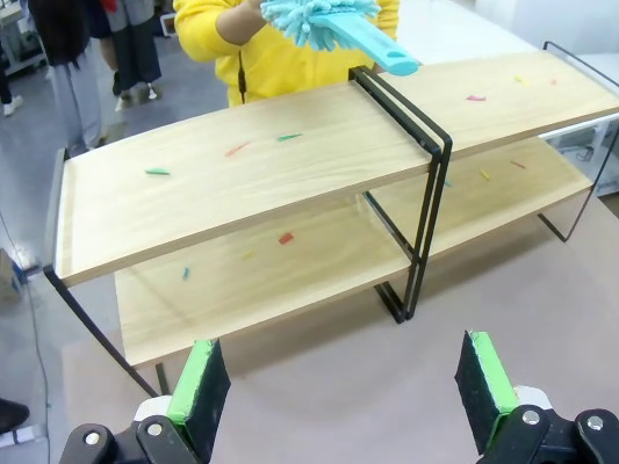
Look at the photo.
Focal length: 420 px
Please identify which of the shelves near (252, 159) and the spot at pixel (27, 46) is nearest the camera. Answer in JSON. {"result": "shelves near (252, 159)"}
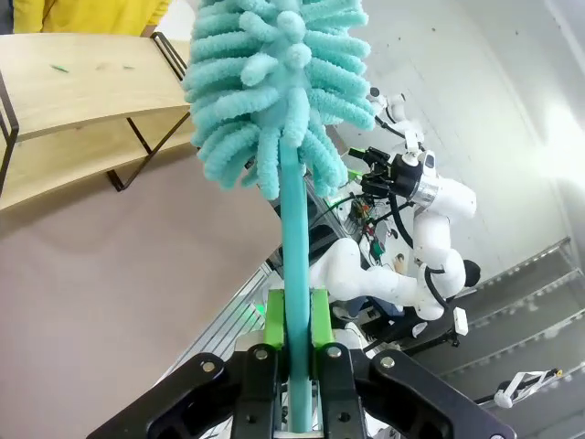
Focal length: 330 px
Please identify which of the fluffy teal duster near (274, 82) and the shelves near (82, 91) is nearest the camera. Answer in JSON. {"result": "fluffy teal duster"}
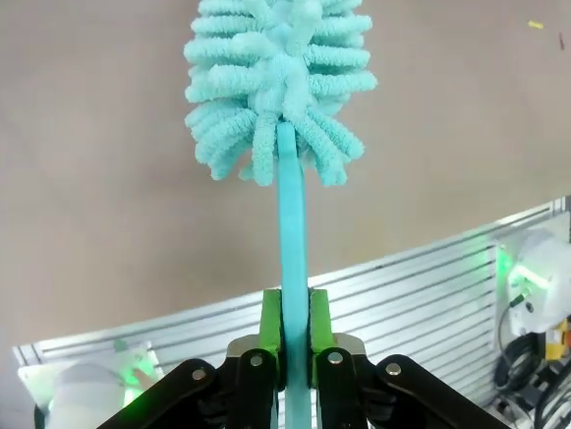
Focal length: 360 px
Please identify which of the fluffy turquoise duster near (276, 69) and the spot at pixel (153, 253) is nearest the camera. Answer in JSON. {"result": "fluffy turquoise duster near (276, 69)"}
